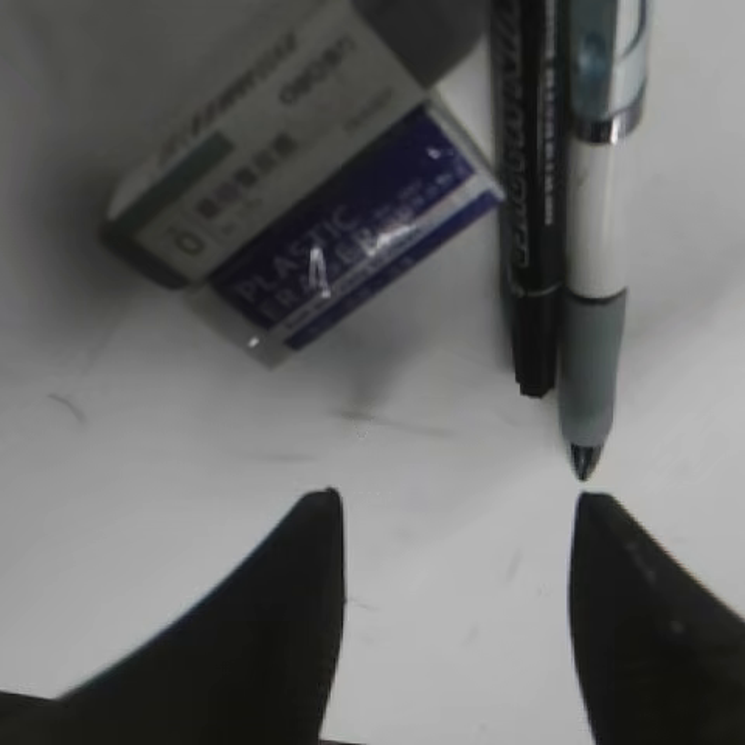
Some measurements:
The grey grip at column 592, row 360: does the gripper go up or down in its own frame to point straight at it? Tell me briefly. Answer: It's up.
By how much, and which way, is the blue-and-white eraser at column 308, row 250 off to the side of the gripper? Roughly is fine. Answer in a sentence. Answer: The horizontal offset in the image from the tool tip to the blue-and-white eraser at column 308, row 250 is 2 cm left.
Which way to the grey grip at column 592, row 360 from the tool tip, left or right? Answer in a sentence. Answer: The grey grip at column 592, row 360 lies to the gripper's right.
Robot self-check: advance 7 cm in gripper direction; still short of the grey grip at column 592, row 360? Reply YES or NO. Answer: NO
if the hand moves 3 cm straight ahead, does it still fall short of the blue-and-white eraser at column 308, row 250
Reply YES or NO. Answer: NO
